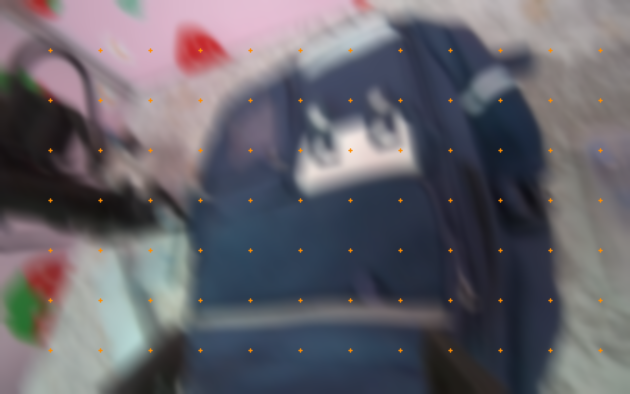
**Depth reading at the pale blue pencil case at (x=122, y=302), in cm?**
38.1 cm

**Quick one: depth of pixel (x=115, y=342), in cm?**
36.0 cm

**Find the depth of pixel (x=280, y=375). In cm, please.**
18.7 cm

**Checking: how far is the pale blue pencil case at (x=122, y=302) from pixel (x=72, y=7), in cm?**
56.4 cm

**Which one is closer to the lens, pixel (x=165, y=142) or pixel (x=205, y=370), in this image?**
Pixel (x=205, y=370)

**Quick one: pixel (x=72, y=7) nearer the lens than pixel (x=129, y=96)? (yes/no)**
Yes

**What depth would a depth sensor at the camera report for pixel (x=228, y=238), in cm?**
26.9 cm

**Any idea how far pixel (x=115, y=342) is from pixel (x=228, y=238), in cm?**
27.2 cm

